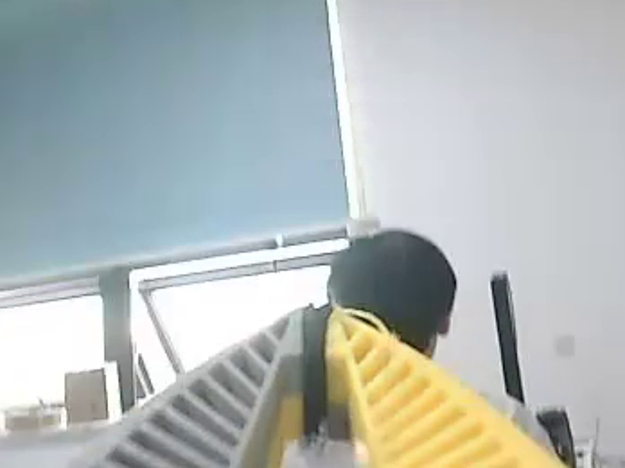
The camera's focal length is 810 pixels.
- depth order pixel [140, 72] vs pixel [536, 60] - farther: pixel [140, 72]
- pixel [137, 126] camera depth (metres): 2.69
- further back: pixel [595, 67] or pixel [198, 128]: pixel [198, 128]
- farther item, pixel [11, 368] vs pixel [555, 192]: pixel [11, 368]
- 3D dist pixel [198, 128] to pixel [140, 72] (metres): 0.30
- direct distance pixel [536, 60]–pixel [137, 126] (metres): 1.29
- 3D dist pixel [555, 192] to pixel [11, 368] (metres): 1.89
